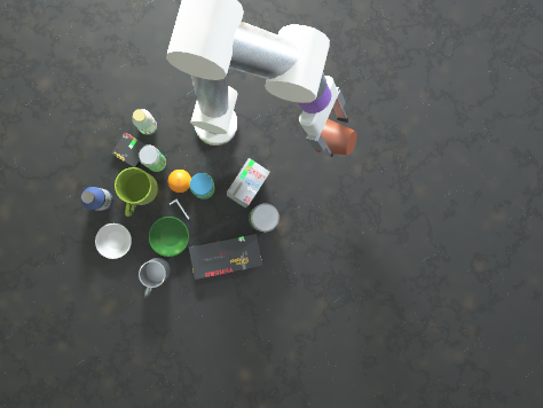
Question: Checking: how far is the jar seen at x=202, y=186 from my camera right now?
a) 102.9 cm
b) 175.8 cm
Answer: a

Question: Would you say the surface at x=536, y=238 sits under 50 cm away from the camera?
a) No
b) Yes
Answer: a

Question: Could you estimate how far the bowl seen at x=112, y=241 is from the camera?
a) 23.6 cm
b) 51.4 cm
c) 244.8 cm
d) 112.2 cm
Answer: d

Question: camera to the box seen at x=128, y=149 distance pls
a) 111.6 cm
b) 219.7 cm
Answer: a

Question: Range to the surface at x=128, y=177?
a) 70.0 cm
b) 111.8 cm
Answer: b

